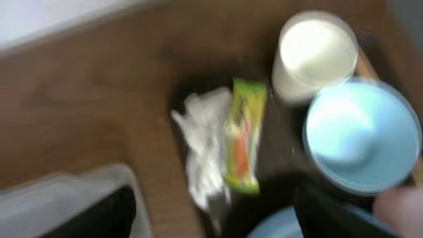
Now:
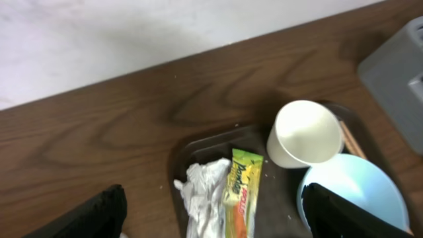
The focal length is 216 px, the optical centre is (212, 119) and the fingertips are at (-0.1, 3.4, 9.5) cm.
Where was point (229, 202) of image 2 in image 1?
[230, 134]
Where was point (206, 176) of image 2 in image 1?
[206, 108]
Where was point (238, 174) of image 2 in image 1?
[240, 106]
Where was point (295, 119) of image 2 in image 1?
[303, 42]
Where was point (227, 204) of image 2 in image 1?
[228, 136]
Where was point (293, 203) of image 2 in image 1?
[298, 136]
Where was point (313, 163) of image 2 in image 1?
[320, 85]
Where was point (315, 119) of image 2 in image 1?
[327, 39]
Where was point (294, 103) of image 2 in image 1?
[303, 24]
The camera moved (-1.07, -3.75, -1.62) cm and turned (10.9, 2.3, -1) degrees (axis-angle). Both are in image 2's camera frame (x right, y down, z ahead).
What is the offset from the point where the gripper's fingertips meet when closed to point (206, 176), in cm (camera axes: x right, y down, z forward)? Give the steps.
Same point in image 1: (206, 108)
Lens distortion: small
With the camera's turn undone = (206, 108) rotated by (-10.9, -2.3, 1) degrees = (197, 149)
Shift in y = 149 - 176 = -27 px
Pixels from centre = 149 - 119 = 30 px
Depth = (focal length * move down - pixels from centre * move ahead) / shift = (216 * (-3.75) - 30 * (-1.62)) / (-27) = (-810 - (-48.6)) / (-27) = -761.4 / (-27) = 28.2 cm
Right of the camera = (x - centre x) * depth / focal length = (206 - 212) * 28.2 / 216 = -0.8 cm
Down from the camera = (y - centre y) * depth / focal length = (176 - 119) * 28.2 / 216 = 7.4 cm
From the fingertips = (right, down, depth) - fingertips = (-0.8, 7.4, 28.2) - (-0.1, 3.4, 9.5) = (-0.7, 4.0, 18.7) cm
Would closing now pinch that exact spot? no
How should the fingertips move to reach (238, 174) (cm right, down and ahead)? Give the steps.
Same point in image 1: (240, 106)
Lens distortion: small
With the camera's turn undone = (240, 106) rotated by (-10.9, -2.3, 1) degrees = (231, 148)
Shift in y = 148 - 174 = -26 px
Pixels from centre = 148 - 119 = 29 px
Depth = (focal length * move down - pixels from centre * move ahead) / shift = (216 * (-3.75) - 29 * (-1.62)) / (-26) = (-810 - (-46.98)) / (-26) = -763.02 / (-26) = 29.3 cm
Right of the camera = (x - centre x) * depth / focal length = (238 - 212) * 29.3 / 216 = 3.5 cm
Down from the camera = (y - centre y) * depth / focal length = (174 - 119) * 29.3 / 216 = 7.5 cm
From the fingertips = (right, down, depth) - fingertips = (3.5, 7.5, 29.3) - (-0.1, 3.4, 9.5) = (3.6, 4.1, 19.8) cm
Would closing now pinch that exact spot? no
